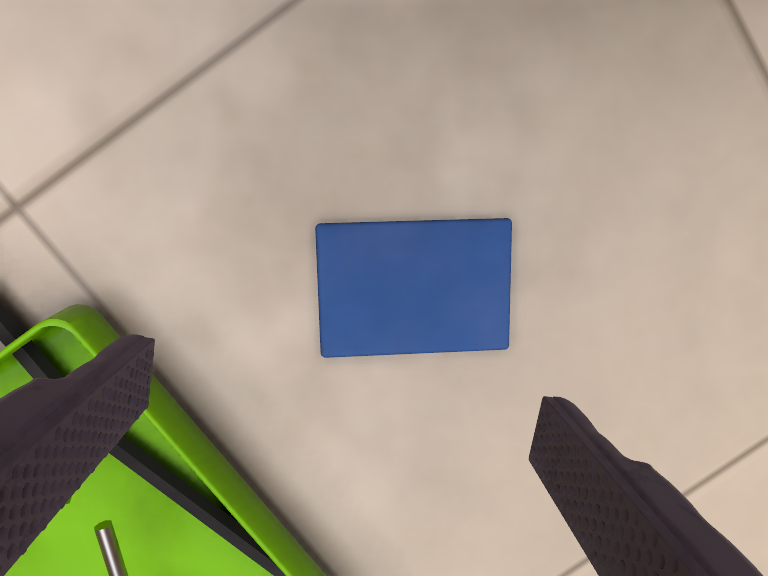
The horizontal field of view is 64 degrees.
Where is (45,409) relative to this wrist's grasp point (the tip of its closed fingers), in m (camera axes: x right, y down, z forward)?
(-0.062, -0.011, -0.070)

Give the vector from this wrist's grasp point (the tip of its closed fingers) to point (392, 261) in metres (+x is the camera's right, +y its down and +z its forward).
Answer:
(0.016, -0.051, 0.104)

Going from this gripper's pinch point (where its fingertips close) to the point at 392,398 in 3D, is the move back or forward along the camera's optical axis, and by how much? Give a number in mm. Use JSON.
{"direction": "forward", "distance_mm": 125}

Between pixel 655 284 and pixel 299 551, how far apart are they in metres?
0.24

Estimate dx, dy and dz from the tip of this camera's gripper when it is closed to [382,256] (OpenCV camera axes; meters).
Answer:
(0.011, -0.054, 0.103)

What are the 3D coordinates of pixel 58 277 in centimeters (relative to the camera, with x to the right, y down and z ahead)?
(-16.0, -0.5, 30.1)

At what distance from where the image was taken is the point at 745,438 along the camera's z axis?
0.35 meters

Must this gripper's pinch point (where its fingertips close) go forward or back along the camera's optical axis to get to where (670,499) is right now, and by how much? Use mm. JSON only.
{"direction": "back", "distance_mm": 60}

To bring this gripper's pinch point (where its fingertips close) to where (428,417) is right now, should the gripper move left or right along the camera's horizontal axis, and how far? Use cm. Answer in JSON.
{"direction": "right", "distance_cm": 3.6}

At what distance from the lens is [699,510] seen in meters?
0.36

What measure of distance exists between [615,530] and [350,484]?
211 mm

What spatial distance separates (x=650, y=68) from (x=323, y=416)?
24.4 centimetres

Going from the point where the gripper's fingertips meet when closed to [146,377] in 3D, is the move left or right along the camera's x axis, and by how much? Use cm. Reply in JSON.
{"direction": "left", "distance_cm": 6.2}

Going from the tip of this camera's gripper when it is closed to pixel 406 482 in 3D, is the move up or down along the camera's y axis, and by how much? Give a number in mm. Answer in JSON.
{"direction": "down", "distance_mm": 70}

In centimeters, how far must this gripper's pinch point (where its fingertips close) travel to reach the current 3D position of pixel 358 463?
14.3

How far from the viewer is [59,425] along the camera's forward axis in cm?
13.2

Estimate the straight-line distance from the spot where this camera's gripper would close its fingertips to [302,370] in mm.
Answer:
121

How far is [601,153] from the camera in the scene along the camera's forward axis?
0.31m

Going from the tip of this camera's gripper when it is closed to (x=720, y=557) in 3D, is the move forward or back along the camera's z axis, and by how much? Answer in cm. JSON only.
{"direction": "back", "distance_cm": 8.2}

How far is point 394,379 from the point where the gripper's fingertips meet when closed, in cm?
12.4
